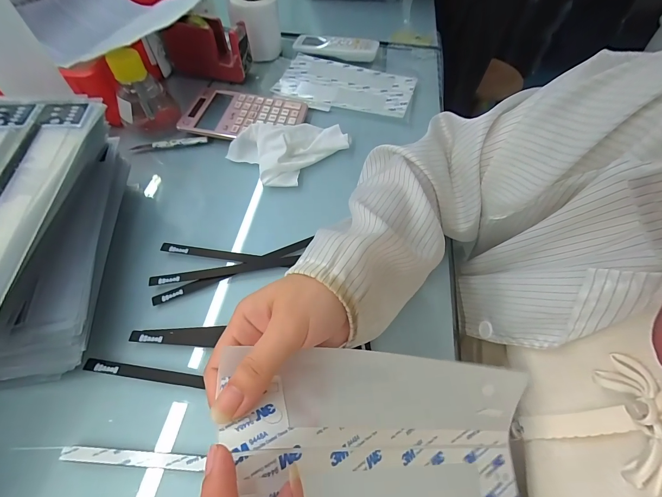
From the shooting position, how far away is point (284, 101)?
49.1cm

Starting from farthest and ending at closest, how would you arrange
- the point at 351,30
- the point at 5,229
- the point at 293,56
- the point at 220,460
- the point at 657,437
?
the point at 351,30 → the point at 293,56 → the point at 5,229 → the point at 657,437 → the point at 220,460

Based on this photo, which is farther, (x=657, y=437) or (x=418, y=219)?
(x=418, y=219)

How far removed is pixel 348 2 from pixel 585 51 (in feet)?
5.711

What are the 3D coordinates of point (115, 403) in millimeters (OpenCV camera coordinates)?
(-188, 135, 271)

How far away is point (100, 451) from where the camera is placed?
25.0 cm

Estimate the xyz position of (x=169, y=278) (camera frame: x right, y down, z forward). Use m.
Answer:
(-0.174, 0.032, 0.333)

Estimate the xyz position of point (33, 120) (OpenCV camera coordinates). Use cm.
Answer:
(-29.1, -12.5, 30.4)

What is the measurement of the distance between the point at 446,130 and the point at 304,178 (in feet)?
0.613

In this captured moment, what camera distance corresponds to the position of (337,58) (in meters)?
0.578

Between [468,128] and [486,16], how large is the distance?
0.766 m

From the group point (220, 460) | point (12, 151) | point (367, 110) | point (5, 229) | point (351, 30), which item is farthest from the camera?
point (351, 30)

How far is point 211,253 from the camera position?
35.5cm

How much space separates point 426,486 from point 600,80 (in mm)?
303

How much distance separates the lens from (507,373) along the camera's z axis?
0.779 feet

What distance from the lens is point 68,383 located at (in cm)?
27.4

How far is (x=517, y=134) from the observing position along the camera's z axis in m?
0.254

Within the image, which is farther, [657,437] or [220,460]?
[657,437]

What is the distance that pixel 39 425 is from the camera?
25.9 centimetres

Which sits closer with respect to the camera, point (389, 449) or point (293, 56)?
point (389, 449)

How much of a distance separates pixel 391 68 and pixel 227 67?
0.965ft

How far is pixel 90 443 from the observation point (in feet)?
0.839

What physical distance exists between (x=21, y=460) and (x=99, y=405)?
0.061m
